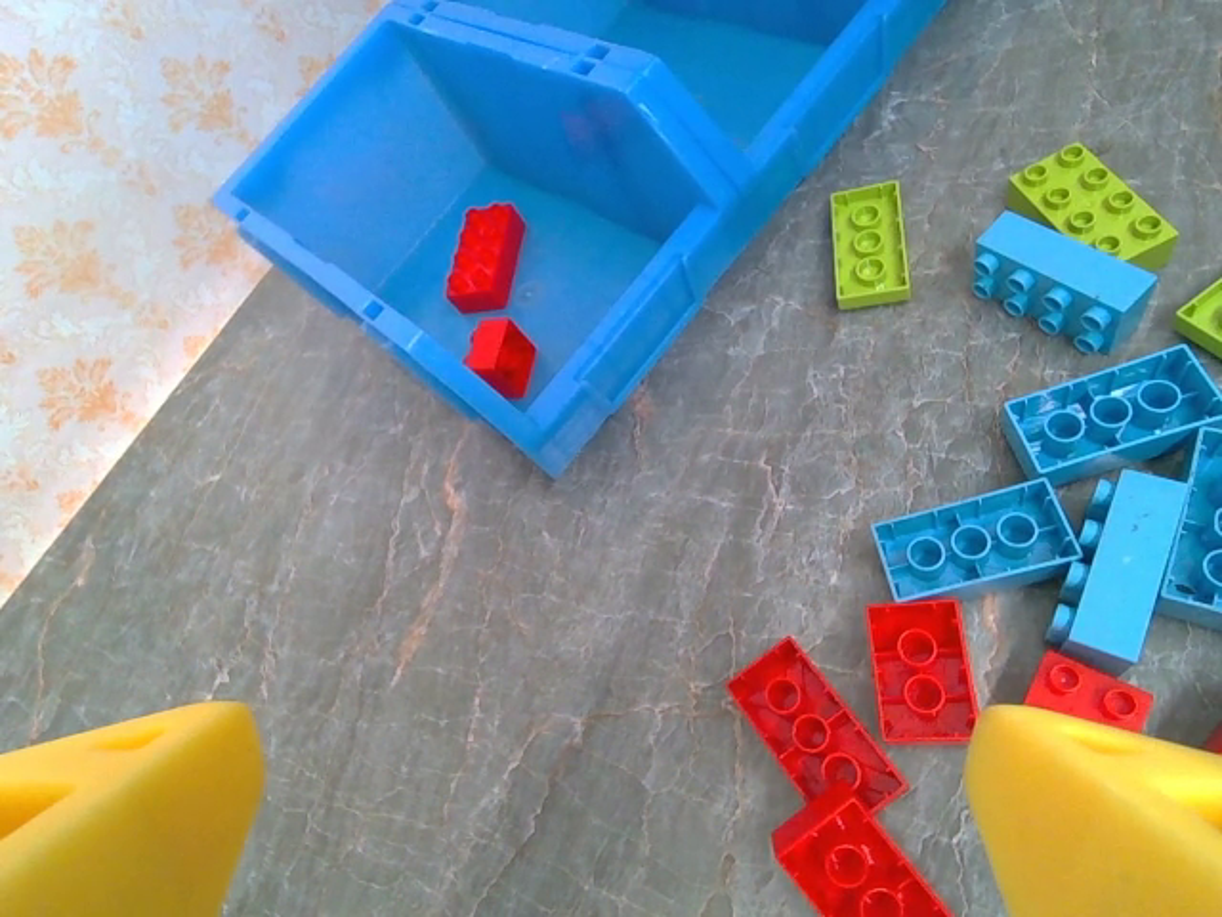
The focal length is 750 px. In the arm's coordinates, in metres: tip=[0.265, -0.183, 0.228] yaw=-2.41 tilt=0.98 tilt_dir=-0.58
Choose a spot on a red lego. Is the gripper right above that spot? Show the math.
Red lego: at (791, 705)
Where the gripper would land: (813, 806)
Error right in the image ≈ -0.006 m
Error up in the image ≈ 0.035 m
Image right, in the arm's axes = (cos(yaw), sin(yaw)) = (cos(-2.41), sin(-2.41)) = (-0.744, -0.668)
Image up, in the arm's axes = (-sin(yaw), cos(yaw)) = (0.668, -0.744)
Move = error right · image right + error up · image up = -0.006 · (-0.744, -0.668) + 0.035 · (0.668, -0.744) = (0.028, -0.022) m
Goal = tip + move = (0.265, -0.183) + (0.028, -0.022) = (0.293, -0.205) m
Length of the move = √(0.028² + (-0.022)²) = 0.036 m
Lined up (within 0.02 m)? 0.036 ≥ 0.02, so no
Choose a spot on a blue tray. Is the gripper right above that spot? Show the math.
Blue tray: at (461, 106)
Where the gripper would land: (813, 806)
Error right in the image ≈ -0.156 m
Error up in the image ≈ 0.386 m
Image right, in the arm's axes = (cos(yaw), sin(yaw)) = (cos(-2.41), sin(-2.41)) = (-0.744, -0.668)
Image up, in the arm's axes = (-sin(yaw), cos(yaw)) = (0.668, -0.744)
Move = error right · image right + error up · image up = -0.156 · (-0.744, -0.668) + 0.386 · (0.668, -0.744) = (0.374, -0.183) m
Goal = tip + move = (0.265, -0.183) + (0.374, -0.183) = (0.639, -0.366) m
Length of the move = √(0.374² + (-0.183)²) = 0.416 m
Lined up (within 0.02 m)? 0.416 ≥ 0.02, so no
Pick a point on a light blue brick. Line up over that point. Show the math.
Light blue brick: at (1083, 295)
Where the gripper would land: (813, 806)
Error right in the image ≈ 0.123 m
Error up in the image ≈ 0.174 m
Image right, in the arm's axes = (cos(yaw), sin(yaw)) = (cos(-2.41), sin(-2.41)) = (-0.744, -0.668)
Image up, in the arm's axes = (-sin(yaw), cos(yaw)) = (0.668, -0.744)
Move = error right · image right + error up · image up = 0.123 · (-0.744, -0.668) + 0.174 · (0.668, -0.744) = (0.025, -0.212) m
Goal = tip + move = (0.265, -0.183) + (0.025, -0.212) = (0.290, -0.395) m
Length of the move = √(0.025² + (-0.212)²) = 0.213 m
Lined up already (within 0.02 m)? 0.213 ≥ 0.02, so no
